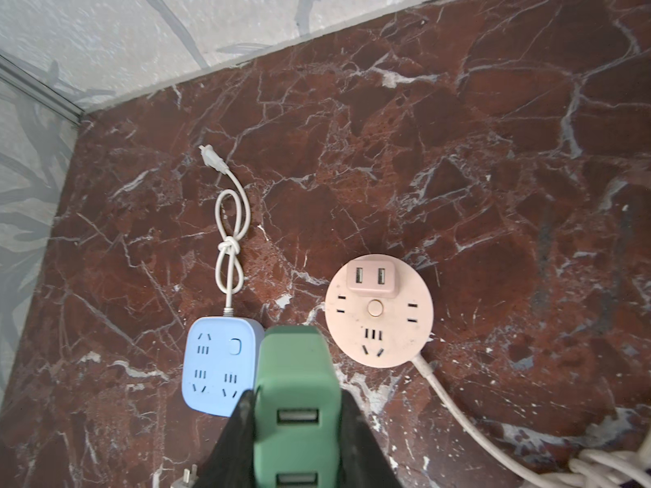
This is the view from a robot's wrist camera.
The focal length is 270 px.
how much further back is the spot at <17, 106> compared to the spot at <502, 220> 0.223 metres behind.
Can you tell if the spot at <204, 275> is more than 0.8 metres away from the camera? Reply YES or NO. NO
Tell me the distance between the spot at <17, 106> and the spot at <204, 275>. Looks like 0.598 metres.
Check whether the distance from the camera to the spot at <278, 62> exceeds 0.21 metres. Reply YES or NO. YES
Can you tell how far the spot at <100, 449> is from the camera? Depth: 0.350 metres.
Roughly how far is the spot at <100, 449> from the spot at <502, 220> in the actual scene? I get 0.573 metres.
So how far is the spot at <278, 62> from the spot at <260, 89>? Somewhere around 0.048 metres.
Distance from camera to the spot at <103, 82>: does it exceed 0.29 metres? Reply YES or NO. YES
